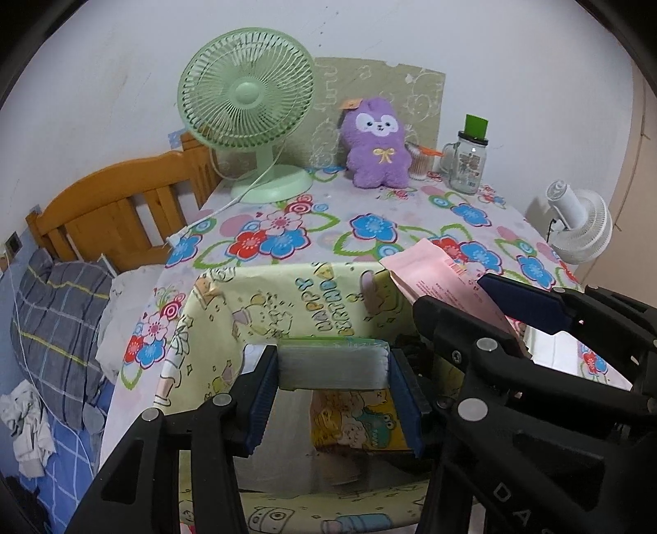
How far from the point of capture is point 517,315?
0.10m

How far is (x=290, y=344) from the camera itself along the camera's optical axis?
0.11 metres

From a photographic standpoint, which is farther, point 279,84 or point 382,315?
point 279,84

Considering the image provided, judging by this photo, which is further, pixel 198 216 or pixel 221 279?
pixel 198 216

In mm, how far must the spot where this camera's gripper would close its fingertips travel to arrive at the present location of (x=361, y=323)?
76

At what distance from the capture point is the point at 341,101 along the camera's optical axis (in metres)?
0.47

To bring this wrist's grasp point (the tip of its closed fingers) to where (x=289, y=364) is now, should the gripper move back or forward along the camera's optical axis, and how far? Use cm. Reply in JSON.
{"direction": "back", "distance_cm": 2.1}

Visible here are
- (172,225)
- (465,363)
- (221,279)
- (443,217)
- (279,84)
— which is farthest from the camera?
(172,225)

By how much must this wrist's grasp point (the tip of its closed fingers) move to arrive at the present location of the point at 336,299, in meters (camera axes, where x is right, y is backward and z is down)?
(0.005, -0.055, -0.026)

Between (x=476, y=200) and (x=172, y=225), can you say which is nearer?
(x=476, y=200)

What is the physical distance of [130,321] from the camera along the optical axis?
34.7 centimetres

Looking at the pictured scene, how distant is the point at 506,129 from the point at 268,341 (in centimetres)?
81.1

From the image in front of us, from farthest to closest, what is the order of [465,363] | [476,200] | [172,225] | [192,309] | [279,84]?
[172,225], [476,200], [279,84], [192,309], [465,363]

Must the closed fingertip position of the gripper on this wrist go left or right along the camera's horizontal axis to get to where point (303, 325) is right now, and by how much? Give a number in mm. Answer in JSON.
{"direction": "left", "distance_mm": 22}

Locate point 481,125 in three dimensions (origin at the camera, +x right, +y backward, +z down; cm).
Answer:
(32.4, -38.9, -34.9)

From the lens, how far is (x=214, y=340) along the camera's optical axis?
6.58 inches

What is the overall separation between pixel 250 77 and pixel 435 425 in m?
0.41

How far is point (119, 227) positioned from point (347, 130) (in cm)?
72.4

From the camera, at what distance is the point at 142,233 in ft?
2.04

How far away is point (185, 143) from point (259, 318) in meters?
0.53

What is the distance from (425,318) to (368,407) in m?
0.07

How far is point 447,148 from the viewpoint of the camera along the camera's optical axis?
0.48 m

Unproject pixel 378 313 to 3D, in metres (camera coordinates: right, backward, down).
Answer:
(0.037, -0.195, 0.021)

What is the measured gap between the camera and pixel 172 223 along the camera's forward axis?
0.61 meters

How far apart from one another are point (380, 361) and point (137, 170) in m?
0.73

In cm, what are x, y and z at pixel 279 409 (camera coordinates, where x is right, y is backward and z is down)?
(-4.3, -18.7, 10.0)

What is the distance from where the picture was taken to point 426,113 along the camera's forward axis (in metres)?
0.49
